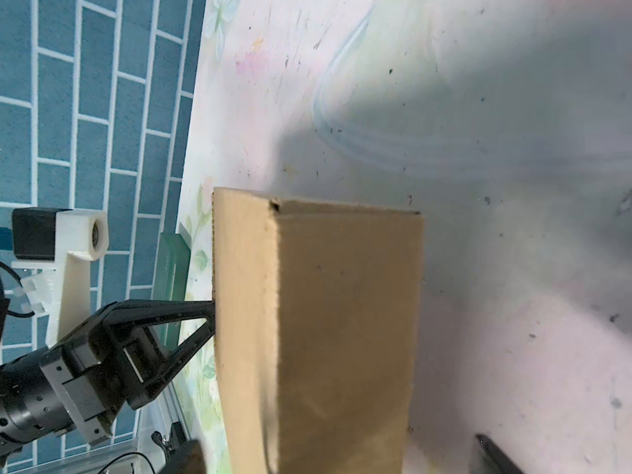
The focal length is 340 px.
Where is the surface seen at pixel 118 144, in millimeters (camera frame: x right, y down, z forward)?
(-289, -126, 530)

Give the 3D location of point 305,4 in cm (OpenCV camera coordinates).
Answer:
(-0.7, -16.8, 27.8)

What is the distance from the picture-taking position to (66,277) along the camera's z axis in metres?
0.243

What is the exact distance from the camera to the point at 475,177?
156 mm

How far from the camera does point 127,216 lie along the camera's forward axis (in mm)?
574

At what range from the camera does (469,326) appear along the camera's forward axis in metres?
0.153

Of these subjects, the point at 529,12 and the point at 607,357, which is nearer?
the point at 607,357

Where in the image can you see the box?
[337,361]

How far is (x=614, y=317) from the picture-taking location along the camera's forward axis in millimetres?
112

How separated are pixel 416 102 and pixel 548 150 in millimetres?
73

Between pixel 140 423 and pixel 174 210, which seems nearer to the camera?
pixel 174 210

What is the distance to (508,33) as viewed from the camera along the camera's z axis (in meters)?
0.148

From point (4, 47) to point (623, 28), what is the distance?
1.908ft

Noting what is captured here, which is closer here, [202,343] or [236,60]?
[202,343]

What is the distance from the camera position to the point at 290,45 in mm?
293

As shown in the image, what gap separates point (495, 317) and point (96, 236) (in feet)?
0.846

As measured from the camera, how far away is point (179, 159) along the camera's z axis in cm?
58.4

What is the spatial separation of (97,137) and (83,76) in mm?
73
